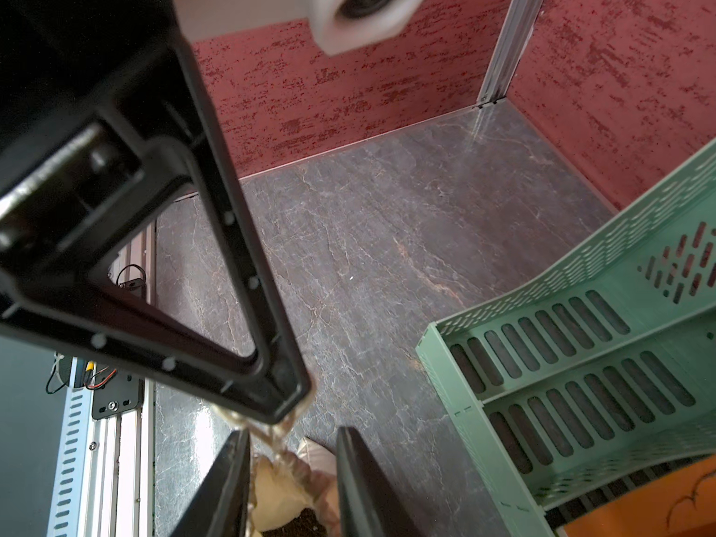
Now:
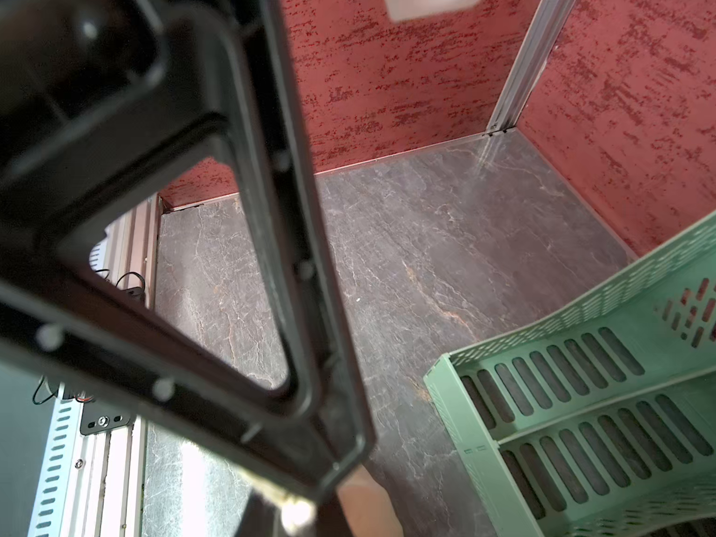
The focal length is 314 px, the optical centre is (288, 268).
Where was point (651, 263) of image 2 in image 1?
[625, 222]
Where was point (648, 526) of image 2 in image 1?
[625, 470]
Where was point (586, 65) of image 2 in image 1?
[572, 29]
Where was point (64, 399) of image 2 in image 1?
[76, 388]
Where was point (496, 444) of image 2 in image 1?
[480, 403]
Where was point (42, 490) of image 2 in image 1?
[61, 471]
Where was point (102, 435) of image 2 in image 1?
[113, 419]
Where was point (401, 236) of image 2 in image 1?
[392, 214]
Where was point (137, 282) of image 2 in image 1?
[138, 273]
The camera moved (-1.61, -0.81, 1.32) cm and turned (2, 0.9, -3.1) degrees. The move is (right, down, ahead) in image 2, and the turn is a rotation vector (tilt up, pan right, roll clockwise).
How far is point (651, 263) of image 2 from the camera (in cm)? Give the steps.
Same point in image 1: (625, 222)
Lens distortion: small
With the camera's turn undone = (625, 222) rotated by (-2, -0.9, 3.1) degrees = (615, 252)
Parallax in x = 615 - 651 = -36 px
Pixels from centre = 615 - 288 = 327 px
Depth = (focal length · move right - pixels from centre · move ahead) / parallax = (314 · (-1.61) - 327 · 1.32) / (-36) = (-505.54 - 431.64) / (-36) = -937.18 / (-36) = 26.0 cm
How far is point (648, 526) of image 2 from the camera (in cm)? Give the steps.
Same point in image 1: (625, 470)
Lens distortion: small, but non-square pixels can throw off triangulation
Depth by eye ≈ 24.5 cm
